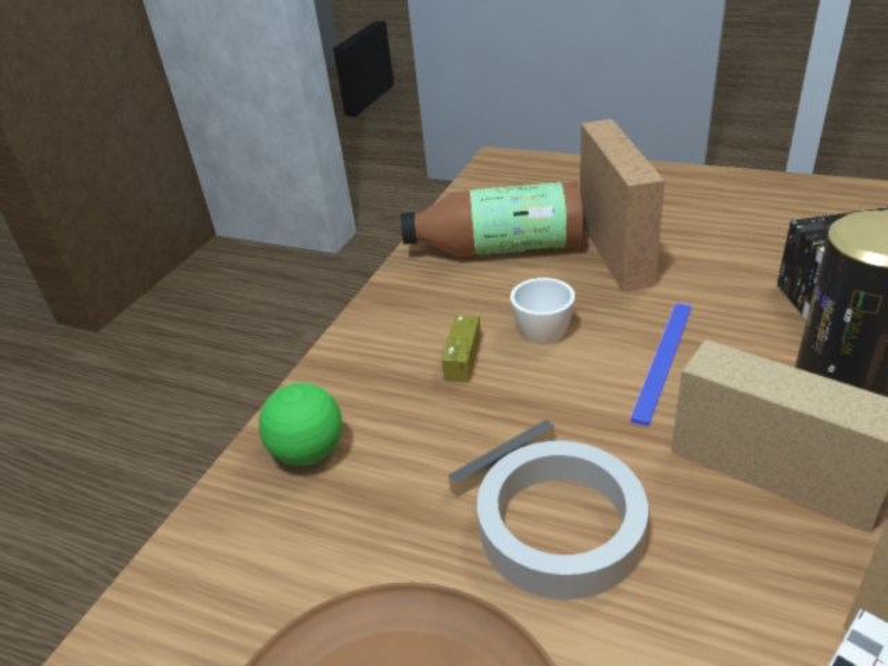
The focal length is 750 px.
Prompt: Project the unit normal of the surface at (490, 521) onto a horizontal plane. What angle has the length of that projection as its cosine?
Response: Roughly 89 degrees

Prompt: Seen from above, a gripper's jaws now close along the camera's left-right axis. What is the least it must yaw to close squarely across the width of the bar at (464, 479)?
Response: Roughly 60 degrees

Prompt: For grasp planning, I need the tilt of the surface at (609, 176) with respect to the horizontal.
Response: Roughly 90 degrees

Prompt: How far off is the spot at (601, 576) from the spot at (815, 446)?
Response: Roughly 6 inches

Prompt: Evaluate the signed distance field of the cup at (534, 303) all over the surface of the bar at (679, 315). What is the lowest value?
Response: Roughly 3 inches

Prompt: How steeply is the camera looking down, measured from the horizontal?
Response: Roughly 37 degrees

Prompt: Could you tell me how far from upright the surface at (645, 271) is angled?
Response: Roughly 0 degrees

